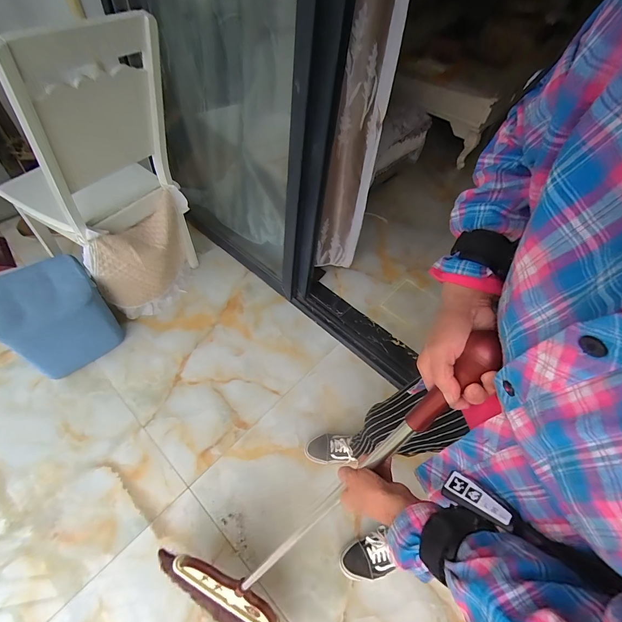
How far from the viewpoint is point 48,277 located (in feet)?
3.398

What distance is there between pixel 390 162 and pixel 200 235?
45.38 inches

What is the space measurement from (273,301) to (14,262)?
4.126 feet

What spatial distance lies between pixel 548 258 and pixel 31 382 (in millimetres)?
1506

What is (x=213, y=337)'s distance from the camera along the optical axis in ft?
4.164

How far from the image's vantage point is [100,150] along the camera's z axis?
977 mm

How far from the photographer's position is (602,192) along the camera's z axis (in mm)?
179

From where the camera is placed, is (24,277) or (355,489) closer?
(355,489)

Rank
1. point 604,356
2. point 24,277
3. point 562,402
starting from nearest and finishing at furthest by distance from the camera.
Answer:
1. point 604,356
2. point 562,402
3. point 24,277

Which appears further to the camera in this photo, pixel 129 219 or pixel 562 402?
pixel 129 219

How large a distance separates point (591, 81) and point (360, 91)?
106.1 centimetres

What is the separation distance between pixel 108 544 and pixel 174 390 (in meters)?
0.447

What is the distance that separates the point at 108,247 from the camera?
1026 mm

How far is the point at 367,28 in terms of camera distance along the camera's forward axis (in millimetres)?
935

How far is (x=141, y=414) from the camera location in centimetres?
106.5

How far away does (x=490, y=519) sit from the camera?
1.048 ft

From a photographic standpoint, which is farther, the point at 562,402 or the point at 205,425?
the point at 205,425

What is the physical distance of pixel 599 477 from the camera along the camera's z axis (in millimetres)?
177

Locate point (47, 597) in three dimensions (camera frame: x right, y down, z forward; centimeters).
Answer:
(-123.4, 133.7, 146.3)

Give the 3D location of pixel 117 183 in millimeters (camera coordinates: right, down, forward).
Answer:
(-663, -435, 1063)

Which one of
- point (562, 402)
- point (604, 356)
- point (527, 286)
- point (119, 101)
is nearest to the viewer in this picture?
point (604, 356)

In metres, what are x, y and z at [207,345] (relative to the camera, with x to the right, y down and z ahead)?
(-0.410, 0.134, 1.252)

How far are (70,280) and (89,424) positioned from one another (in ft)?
1.577
